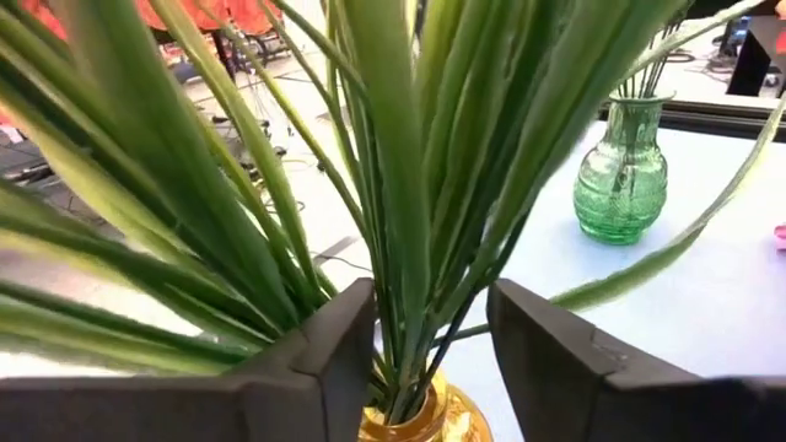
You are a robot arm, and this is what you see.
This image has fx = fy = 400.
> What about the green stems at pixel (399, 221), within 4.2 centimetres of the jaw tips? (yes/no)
yes
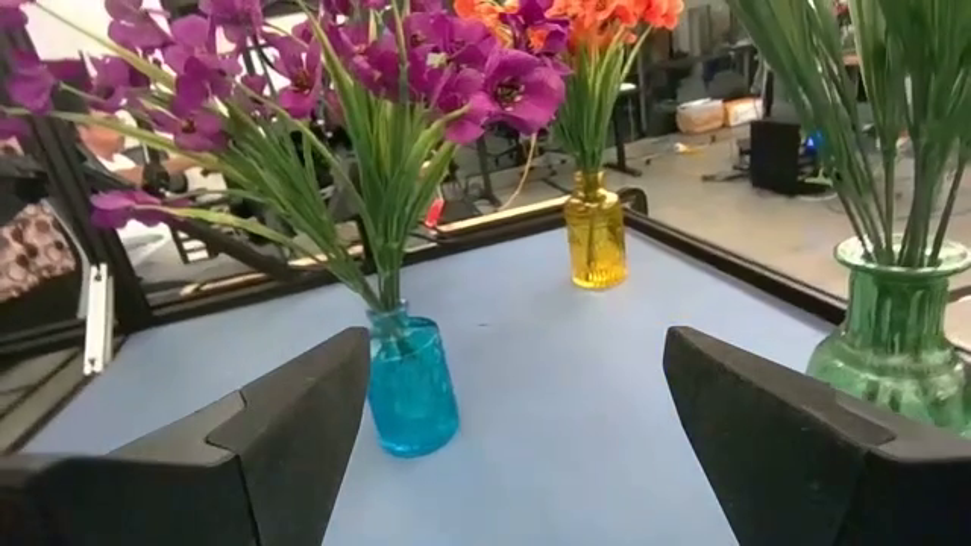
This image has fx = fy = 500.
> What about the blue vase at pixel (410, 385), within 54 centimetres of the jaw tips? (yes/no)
yes
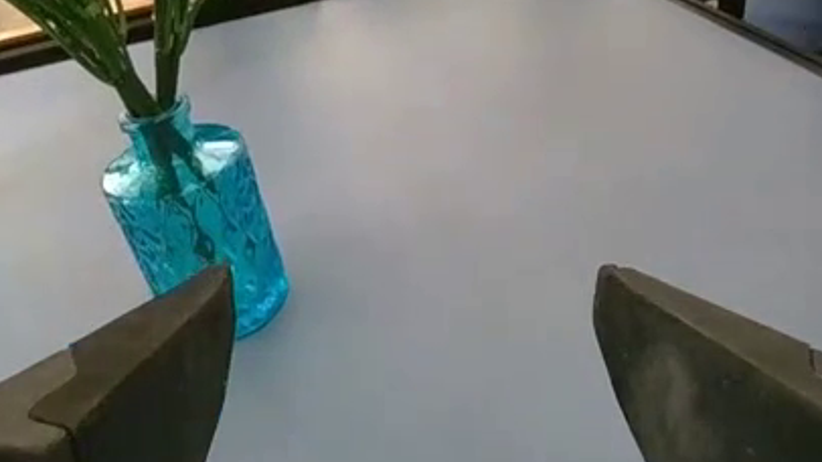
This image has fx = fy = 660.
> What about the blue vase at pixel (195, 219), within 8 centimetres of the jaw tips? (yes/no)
no
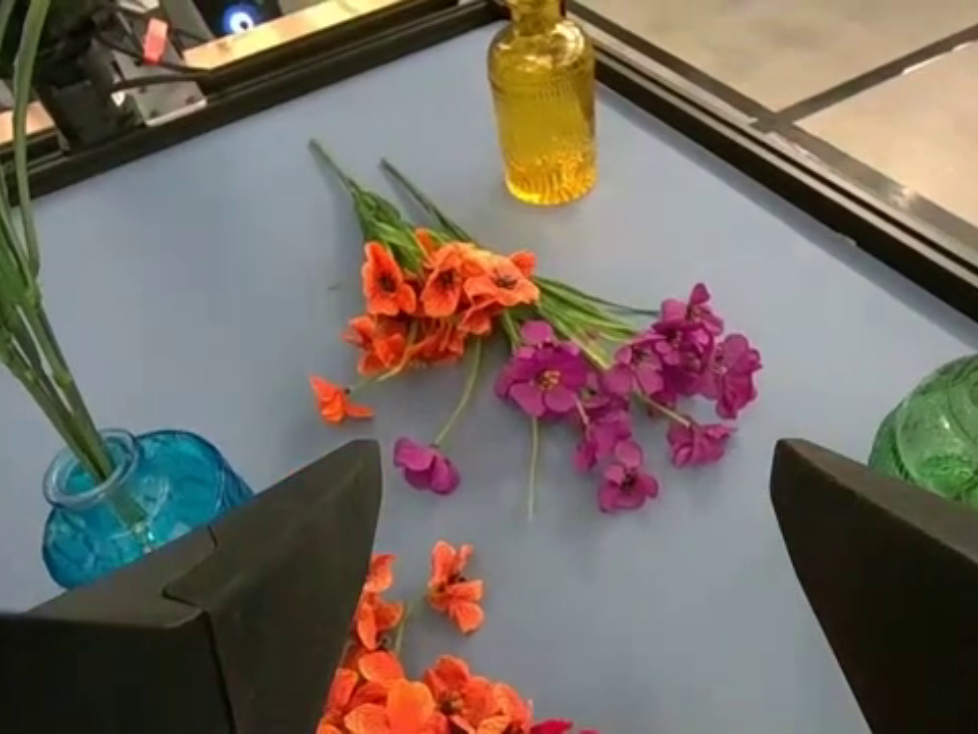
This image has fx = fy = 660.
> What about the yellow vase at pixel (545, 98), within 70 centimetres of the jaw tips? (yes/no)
yes
